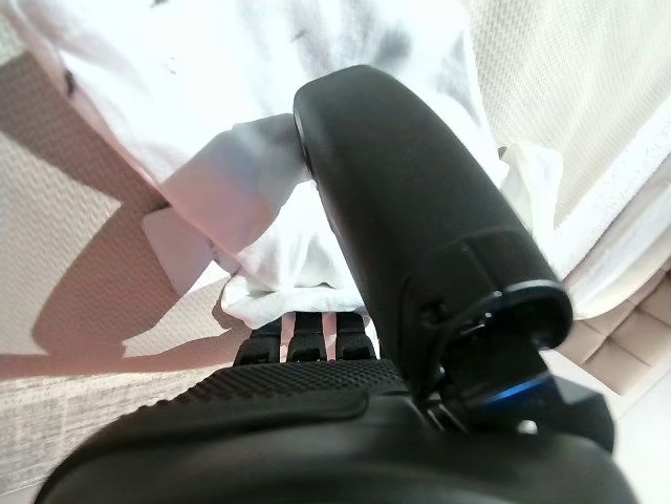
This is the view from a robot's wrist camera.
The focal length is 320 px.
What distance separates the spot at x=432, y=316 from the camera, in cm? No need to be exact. 5 cm
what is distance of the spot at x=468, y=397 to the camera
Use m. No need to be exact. 0.05 m
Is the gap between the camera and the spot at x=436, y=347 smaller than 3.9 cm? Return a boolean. False
